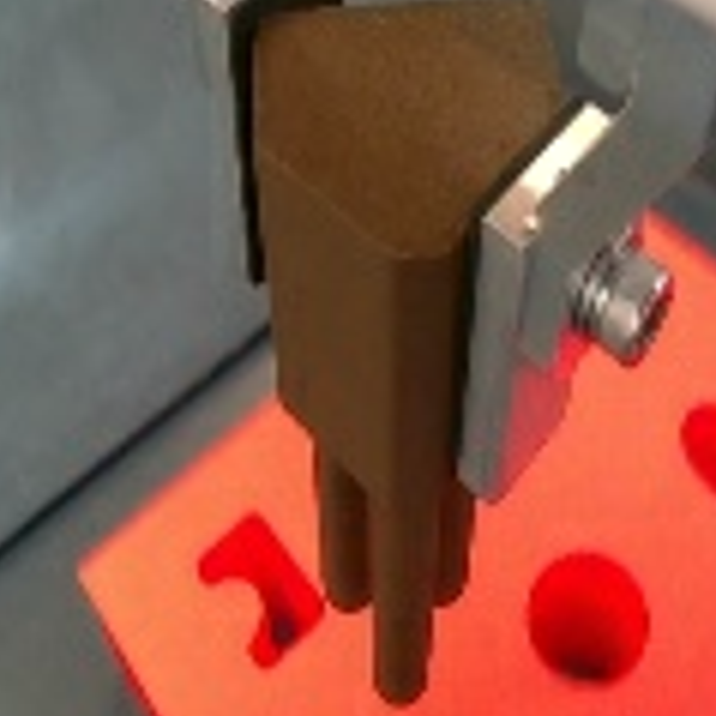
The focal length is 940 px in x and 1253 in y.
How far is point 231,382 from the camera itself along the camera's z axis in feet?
1.33

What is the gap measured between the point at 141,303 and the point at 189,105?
0.07 m

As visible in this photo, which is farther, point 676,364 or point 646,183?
point 676,364

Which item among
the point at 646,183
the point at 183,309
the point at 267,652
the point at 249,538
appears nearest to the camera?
the point at 646,183

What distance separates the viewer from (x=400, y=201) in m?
0.11

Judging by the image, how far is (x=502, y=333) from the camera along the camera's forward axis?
116mm

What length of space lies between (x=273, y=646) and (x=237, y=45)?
21.6 cm

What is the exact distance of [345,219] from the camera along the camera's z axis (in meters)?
0.11

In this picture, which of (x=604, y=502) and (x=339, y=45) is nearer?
(x=339, y=45)

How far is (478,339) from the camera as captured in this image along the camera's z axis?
0.397 ft

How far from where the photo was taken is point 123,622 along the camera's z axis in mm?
291

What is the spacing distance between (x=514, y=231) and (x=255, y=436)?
22.7 cm

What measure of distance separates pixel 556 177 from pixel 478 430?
3.0 cm

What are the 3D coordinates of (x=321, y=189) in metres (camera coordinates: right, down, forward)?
(-0.004, -0.015, 0.115)

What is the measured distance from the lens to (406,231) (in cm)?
11.1

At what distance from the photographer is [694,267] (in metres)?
0.35

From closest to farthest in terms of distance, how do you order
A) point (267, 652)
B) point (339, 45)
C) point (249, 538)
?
1. point (339, 45)
2. point (267, 652)
3. point (249, 538)

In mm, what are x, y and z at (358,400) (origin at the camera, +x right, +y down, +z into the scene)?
(0, 5, 130)

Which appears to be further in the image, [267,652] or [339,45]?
[267,652]

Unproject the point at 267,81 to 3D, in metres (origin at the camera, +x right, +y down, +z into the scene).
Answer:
(-0.012, -0.026, 0.125)

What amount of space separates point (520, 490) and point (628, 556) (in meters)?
0.04

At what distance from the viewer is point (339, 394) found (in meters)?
0.13

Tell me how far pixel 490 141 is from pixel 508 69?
1.1 centimetres
